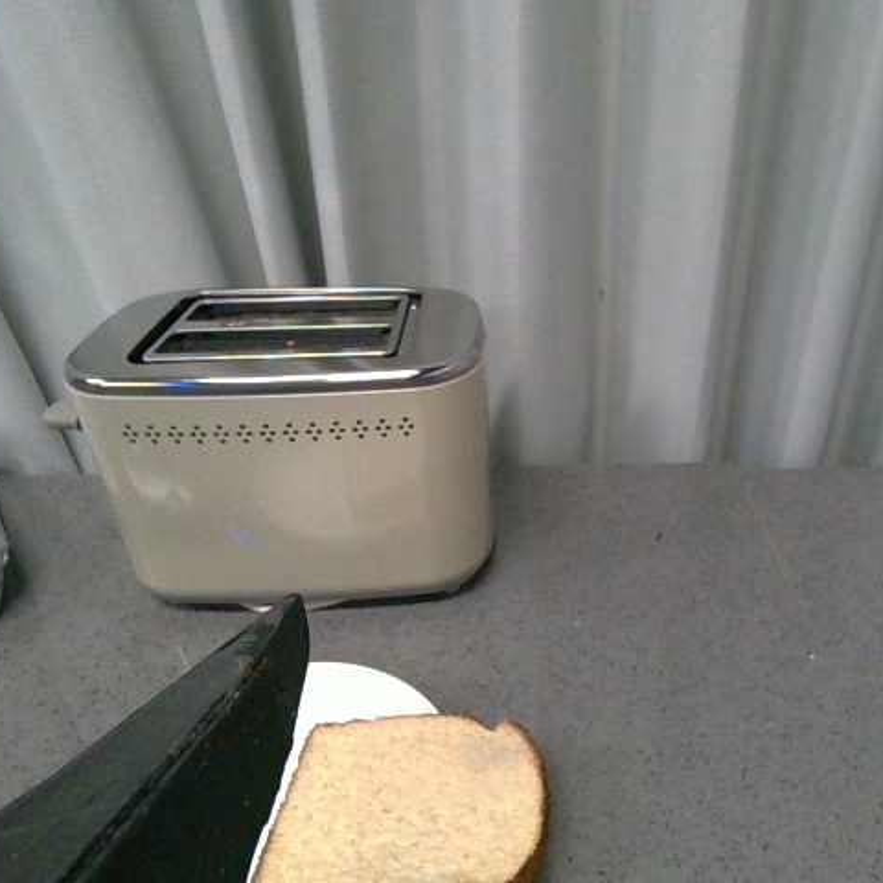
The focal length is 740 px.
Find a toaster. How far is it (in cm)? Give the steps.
Pixel: (289, 436)
Opposite edges: (94, 454), (485, 440)
Size in pixels = sqrt((485 - 94)^2 + (454 - 440)^2) = 391 px
Real size ≈ 23.6 cm
Distance from the camera = focal length * real size / size in pixels = 740 * 23.6 / 391 = 44.7 cm
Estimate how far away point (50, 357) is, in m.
0.638
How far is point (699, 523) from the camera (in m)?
0.598
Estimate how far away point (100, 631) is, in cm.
49.1
